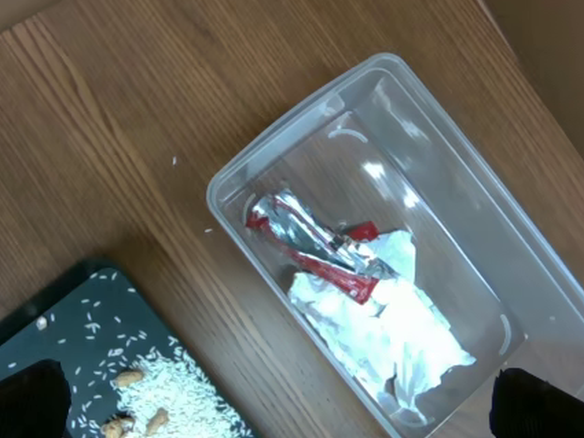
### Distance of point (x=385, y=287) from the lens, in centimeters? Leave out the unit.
39.2

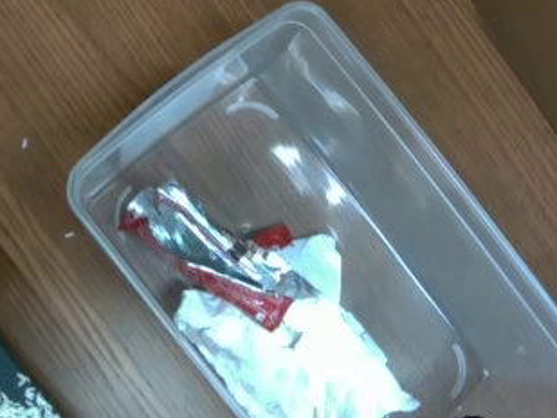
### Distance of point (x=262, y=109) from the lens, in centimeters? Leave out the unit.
44.1

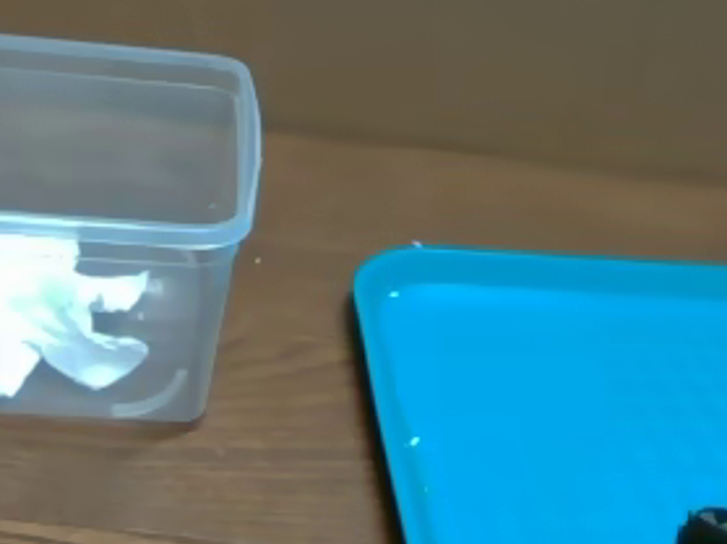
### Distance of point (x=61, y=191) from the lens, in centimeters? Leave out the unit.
45.1

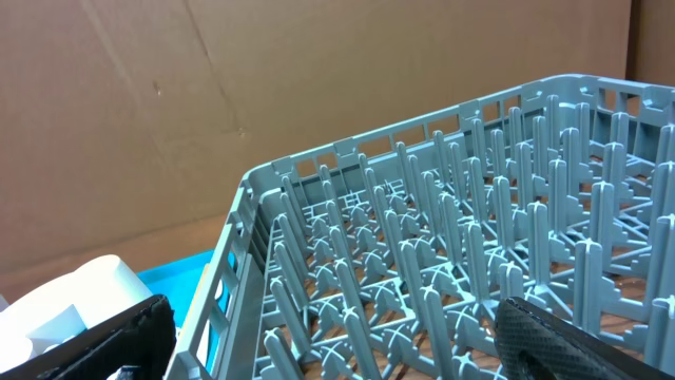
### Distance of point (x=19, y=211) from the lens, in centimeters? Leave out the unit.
63.4

